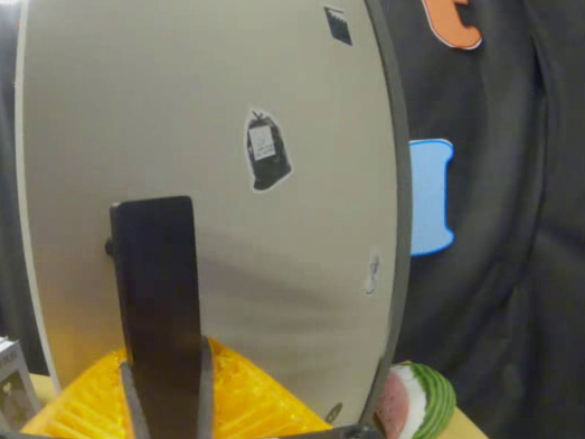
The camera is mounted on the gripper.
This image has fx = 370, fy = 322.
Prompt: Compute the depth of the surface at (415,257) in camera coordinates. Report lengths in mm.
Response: Approx. 847 mm.

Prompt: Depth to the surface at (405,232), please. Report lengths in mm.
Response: Approx. 378 mm.

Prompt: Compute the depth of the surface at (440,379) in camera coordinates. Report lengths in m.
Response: Approx. 0.593 m.

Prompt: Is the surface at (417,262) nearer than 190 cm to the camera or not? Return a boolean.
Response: True

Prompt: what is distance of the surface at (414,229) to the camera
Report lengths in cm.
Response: Approx. 83.2 cm.

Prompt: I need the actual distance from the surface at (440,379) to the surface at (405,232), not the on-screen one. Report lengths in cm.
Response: Approx. 42.6 cm.

